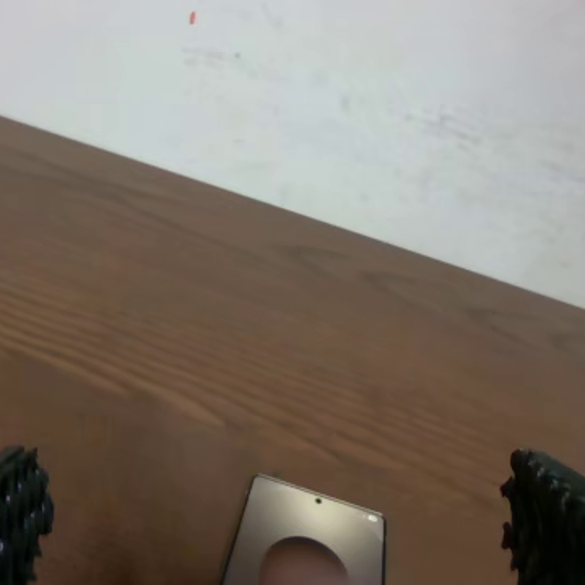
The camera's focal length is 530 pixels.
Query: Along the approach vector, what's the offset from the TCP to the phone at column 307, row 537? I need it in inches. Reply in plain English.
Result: The phone at column 307, row 537 lies ahead of the gripper tips, along the gripper axis, by 4.3in.
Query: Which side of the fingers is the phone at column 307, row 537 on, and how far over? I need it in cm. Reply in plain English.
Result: Taken left-right from the claw, the phone at column 307, row 537 is located 1.1cm to the right.
